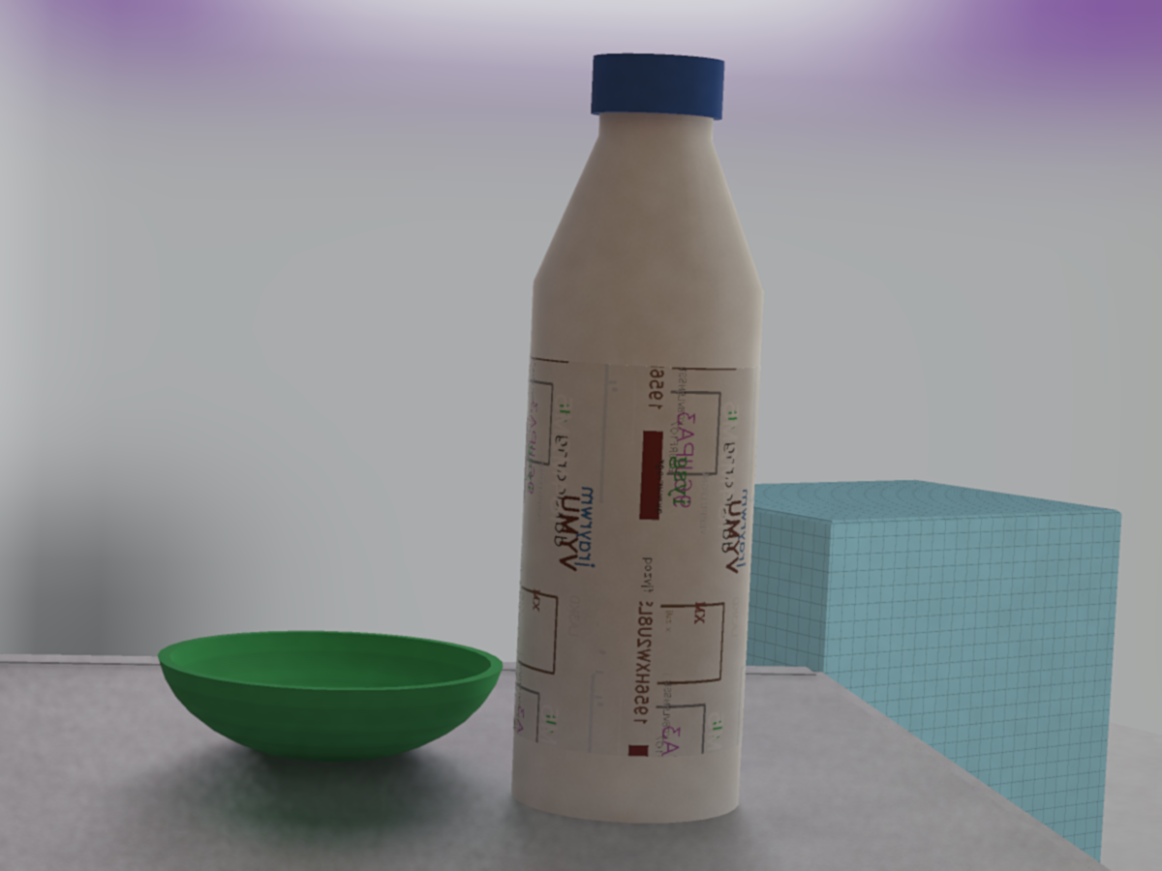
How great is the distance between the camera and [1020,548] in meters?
2.502

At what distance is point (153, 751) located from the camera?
59.4cm

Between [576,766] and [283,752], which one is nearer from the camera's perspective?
[576,766]

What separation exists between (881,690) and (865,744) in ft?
5.866

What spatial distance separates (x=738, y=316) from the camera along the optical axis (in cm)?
54.2

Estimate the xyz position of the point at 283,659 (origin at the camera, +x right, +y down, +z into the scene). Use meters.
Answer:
(-0.078, 0.059, 0.642)

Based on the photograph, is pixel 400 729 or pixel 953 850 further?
pixel 400 729

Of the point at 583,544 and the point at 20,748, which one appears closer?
the point at 583,544

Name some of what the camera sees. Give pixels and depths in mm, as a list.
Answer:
- bowl (329,709): 568 mm

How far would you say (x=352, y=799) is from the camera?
55.3 cm

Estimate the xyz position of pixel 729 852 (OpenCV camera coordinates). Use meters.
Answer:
(0.032, 0.089, 0.520)

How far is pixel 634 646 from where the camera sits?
0.539 m

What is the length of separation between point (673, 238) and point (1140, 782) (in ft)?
19.758

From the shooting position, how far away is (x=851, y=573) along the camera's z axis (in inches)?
93.34

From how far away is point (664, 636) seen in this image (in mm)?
540

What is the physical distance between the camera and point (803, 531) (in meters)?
2.384

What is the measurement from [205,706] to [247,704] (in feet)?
0.048

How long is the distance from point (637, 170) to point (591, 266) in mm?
24
